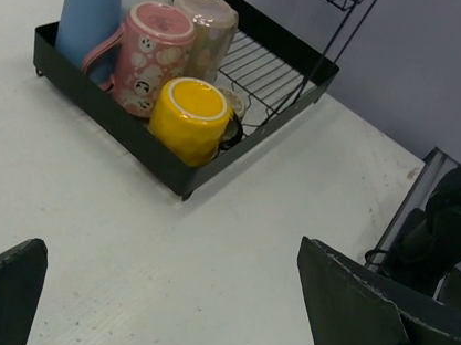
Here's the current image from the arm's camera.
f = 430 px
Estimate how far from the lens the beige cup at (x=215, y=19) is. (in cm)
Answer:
About 54.0cm.
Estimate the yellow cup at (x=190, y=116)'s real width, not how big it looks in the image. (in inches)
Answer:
Roughly 3.2in.
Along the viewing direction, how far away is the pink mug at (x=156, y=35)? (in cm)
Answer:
Approximately 47.7cm.
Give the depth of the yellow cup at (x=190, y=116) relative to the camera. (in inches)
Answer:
It's 18.1in away.
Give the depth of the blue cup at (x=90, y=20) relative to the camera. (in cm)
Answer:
It's about 49.9cm away.
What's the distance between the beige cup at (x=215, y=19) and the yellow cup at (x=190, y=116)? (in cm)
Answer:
Best guess: 16.1cm.
